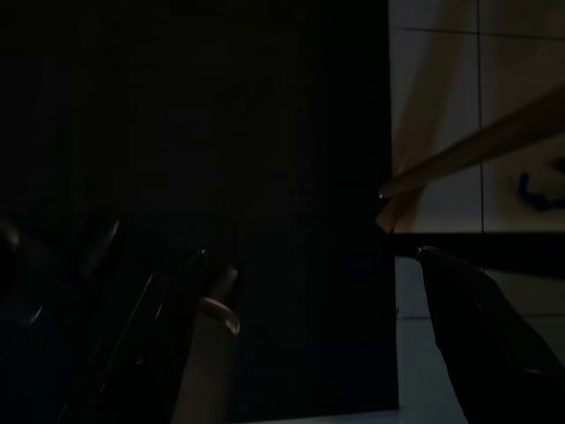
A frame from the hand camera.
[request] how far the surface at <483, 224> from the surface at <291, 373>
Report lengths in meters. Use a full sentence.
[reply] The actual distance between the surface at <483, 224> and the surface at <291, 373> is close to 0.457 meters.
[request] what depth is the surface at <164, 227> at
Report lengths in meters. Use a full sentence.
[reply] The distance from the camera to the surface at <164, 227> is 0.606 meters.
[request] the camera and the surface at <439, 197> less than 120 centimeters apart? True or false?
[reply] True
